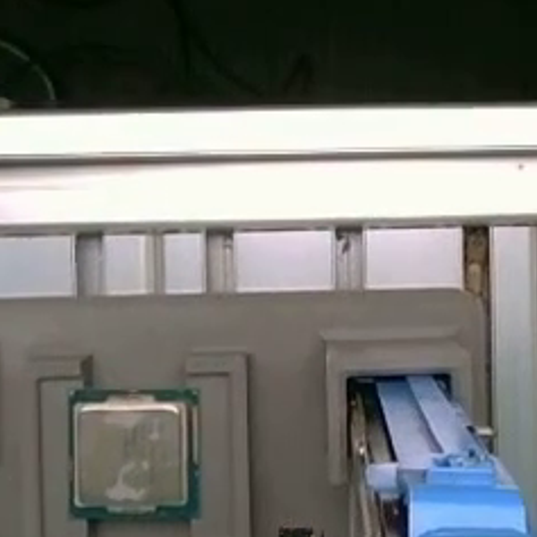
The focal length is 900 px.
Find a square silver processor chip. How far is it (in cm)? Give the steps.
Pixel: (132, 447)
Edge pixels: (132, 393), (132, 515)
Apparent size = 515 - 393 = 122 px
Actual size ~ 3.5 cm
Distance = focal length * actual size / apparent size = 900 * 3.5 / 122 = 25.8 cm
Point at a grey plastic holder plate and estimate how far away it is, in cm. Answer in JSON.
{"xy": [263, 356], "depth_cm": 26.6}
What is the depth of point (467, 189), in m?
0.28
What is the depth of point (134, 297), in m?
0.27
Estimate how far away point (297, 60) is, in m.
1.09
